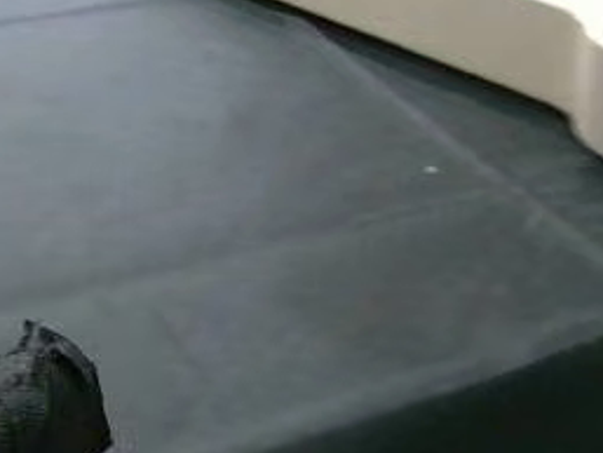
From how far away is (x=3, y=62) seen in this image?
342 millimetres

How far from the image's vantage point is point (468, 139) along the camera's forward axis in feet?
0.927

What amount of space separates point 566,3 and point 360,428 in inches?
6.63

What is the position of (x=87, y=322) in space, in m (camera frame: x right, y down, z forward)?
(-0.047, 0.022, 0.213)

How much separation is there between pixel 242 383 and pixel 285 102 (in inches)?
5.42

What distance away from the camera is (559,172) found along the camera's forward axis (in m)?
0.263

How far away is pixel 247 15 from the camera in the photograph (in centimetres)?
37.8

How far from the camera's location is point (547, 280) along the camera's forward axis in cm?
21.9

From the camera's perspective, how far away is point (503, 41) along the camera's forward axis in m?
0.308

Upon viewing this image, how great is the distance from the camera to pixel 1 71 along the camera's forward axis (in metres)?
0.336

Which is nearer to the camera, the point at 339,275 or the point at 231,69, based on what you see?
the point at 339,275

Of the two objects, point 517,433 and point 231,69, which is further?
point 231,69

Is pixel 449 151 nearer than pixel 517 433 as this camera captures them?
No

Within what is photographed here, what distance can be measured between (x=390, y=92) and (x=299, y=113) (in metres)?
0.033

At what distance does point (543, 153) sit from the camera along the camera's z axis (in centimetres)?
27.3

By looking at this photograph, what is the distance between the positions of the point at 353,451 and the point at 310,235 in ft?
0.254

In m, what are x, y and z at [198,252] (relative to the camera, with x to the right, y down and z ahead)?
(-0.025, 0.007, 0.236)

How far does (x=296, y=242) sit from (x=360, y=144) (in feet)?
0.187

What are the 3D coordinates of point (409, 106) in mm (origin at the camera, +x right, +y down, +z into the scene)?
(35, -38, 305)

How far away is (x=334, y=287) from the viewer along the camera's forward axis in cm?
22.1

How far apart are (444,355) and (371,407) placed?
2.3cm
